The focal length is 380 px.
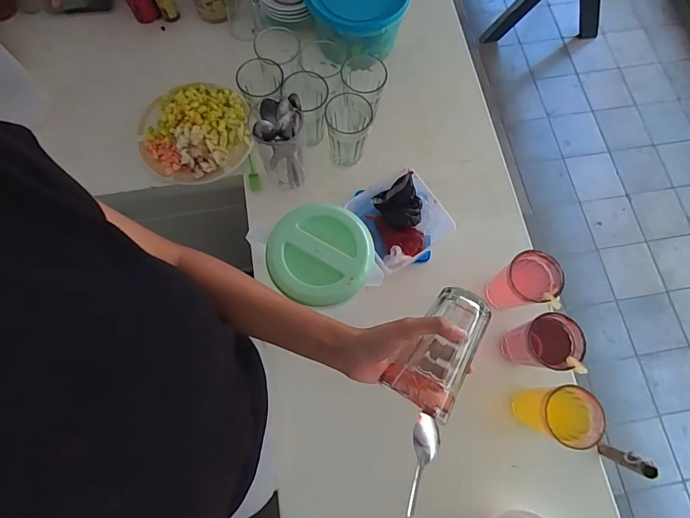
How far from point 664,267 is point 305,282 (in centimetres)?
177.3

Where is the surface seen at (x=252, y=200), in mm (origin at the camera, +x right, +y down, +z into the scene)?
(-172, -108, 711)

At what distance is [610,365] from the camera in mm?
1458

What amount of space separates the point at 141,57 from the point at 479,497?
3.420 feet

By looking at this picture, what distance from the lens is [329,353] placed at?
397mm

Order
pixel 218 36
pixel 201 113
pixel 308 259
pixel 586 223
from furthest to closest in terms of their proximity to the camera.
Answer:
pixel 586 223 → pixel 218 36 → pixel 201 113 → pixel 308 259

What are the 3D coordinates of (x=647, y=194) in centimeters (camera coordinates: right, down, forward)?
(132.9, -28.1, 168.5)

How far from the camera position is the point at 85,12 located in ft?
2.62

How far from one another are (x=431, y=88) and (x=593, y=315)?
3.871ft

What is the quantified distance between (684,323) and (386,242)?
61.29 inches

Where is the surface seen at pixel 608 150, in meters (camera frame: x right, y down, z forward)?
(1.191, -0.488, 1.731)

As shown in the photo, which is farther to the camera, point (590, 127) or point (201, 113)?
point (590, 127)

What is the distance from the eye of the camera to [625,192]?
65.90 inches

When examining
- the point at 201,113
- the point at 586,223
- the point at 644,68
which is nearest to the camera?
the point at 201,113

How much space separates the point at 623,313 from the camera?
59.16 inches

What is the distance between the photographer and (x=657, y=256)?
1.59m

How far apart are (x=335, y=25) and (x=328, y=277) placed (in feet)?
1.65

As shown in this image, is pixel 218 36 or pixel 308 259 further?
pixel 218 36

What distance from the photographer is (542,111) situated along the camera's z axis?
1774 mm

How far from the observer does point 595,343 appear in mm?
1478

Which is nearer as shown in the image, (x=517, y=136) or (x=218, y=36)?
(x=218, y=36)

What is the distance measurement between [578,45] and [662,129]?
1.945 ft

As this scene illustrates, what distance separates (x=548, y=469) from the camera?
591 mm
